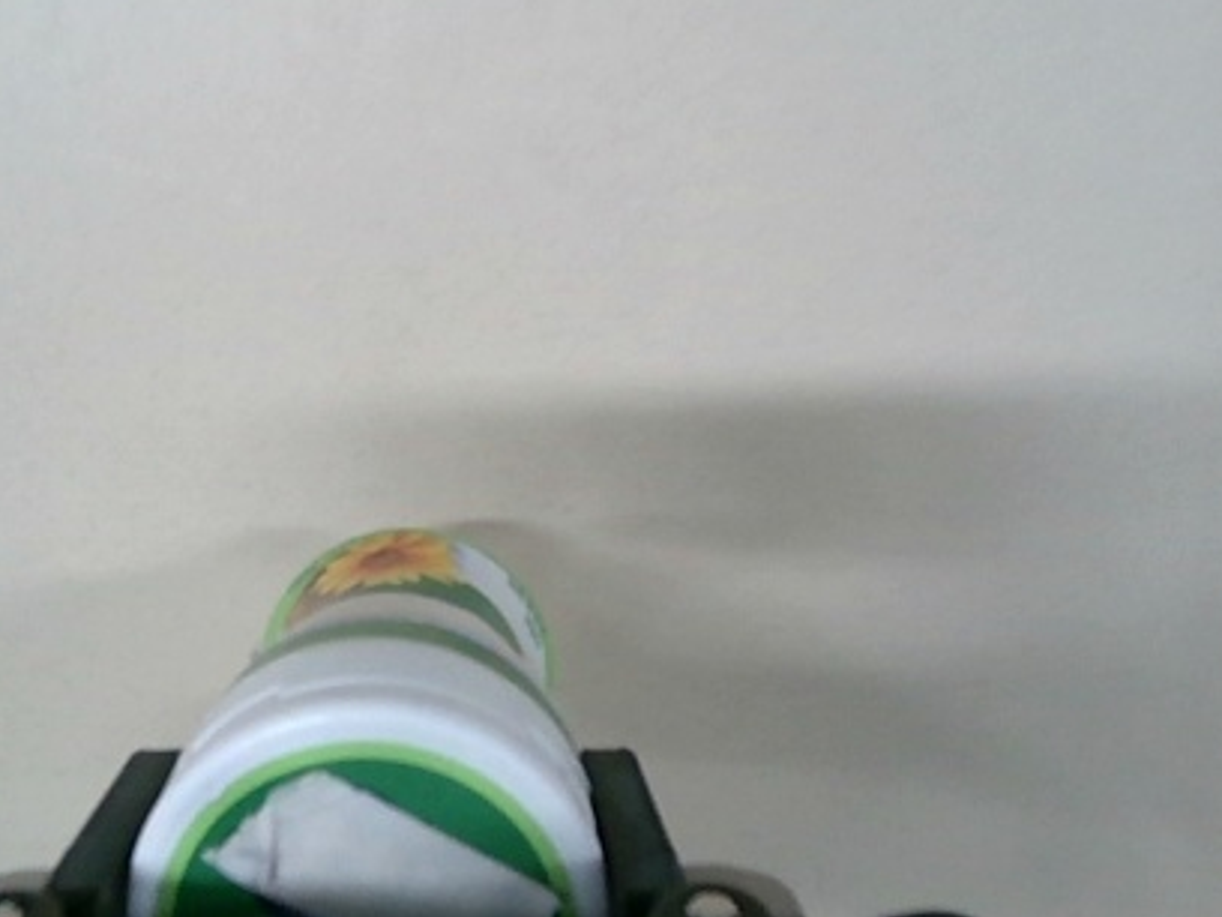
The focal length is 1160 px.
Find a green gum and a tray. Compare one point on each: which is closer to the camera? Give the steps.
Green gum: pixel (372, 861), depth ~ 12.1 cm
Tray: pixel (840, 124), depth ~ 22.0 cm
Comparison: 12.1 < 22.0
Closer: green gum
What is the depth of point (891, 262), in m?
0.223
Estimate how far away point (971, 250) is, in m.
0.222
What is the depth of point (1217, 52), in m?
0.214
